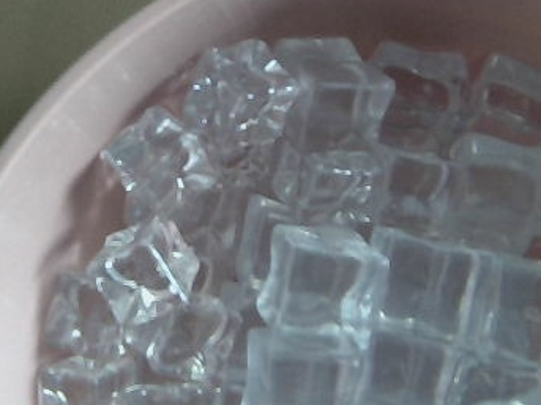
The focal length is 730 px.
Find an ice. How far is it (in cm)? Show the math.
Position in the image: (521, 106)
Edge pixels: (507, 141), (532, 67)
Span in the image = √((532 - 507)² + (141 - 67)²) = 78 px
Physical span ≈ 2.0 cm
Distance from the camera = focal length · physical span / span in the image = 730 · 2.0 / 78 = 18.7 cm
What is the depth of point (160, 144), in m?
0.173
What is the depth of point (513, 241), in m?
0.175
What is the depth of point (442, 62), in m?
0.185
